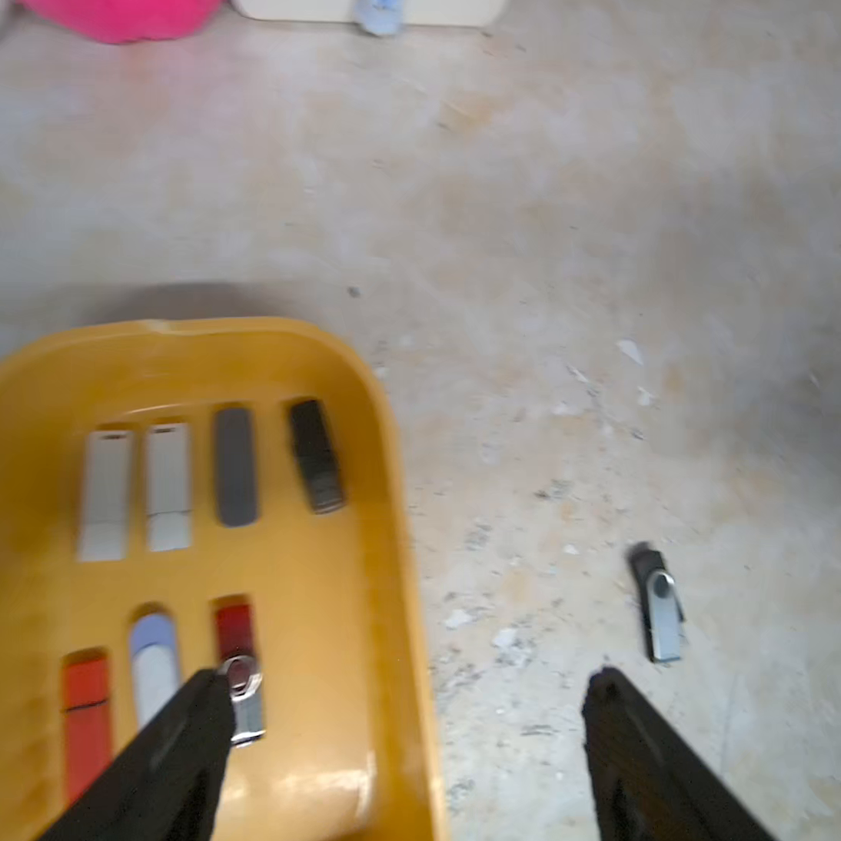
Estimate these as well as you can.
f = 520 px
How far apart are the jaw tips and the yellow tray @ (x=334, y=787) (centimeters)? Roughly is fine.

19

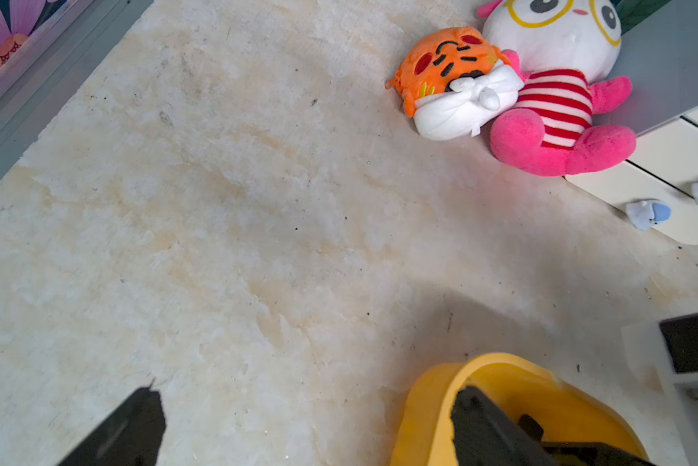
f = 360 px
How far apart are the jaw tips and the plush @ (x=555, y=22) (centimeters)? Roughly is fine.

38

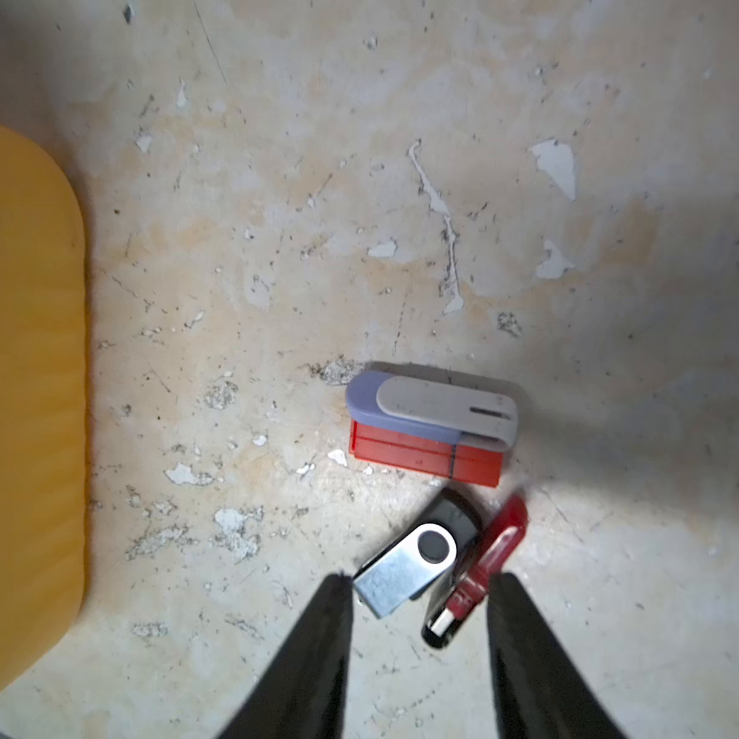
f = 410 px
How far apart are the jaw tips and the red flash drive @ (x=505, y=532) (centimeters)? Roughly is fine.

6

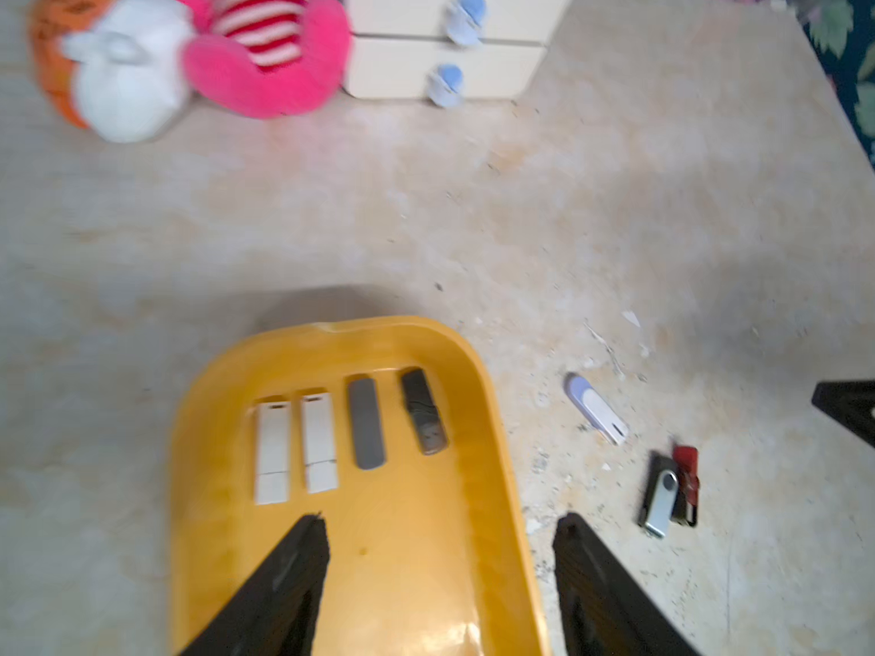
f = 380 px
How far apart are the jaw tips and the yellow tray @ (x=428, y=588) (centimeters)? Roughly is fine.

19

